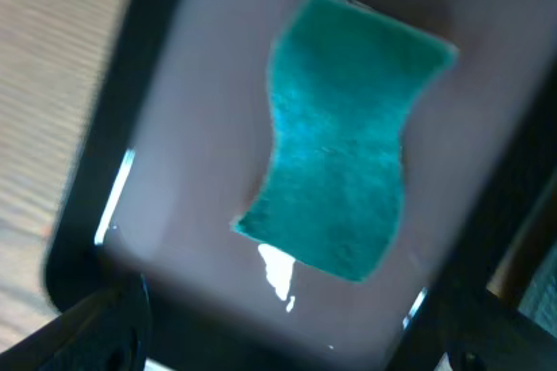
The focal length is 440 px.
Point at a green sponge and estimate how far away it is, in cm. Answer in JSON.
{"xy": [341, 155], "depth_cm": 19.5}
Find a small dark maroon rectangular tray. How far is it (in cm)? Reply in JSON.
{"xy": [198, 100], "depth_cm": 22.6}
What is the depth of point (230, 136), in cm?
22.8
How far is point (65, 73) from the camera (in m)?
0.234
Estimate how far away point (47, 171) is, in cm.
24.7
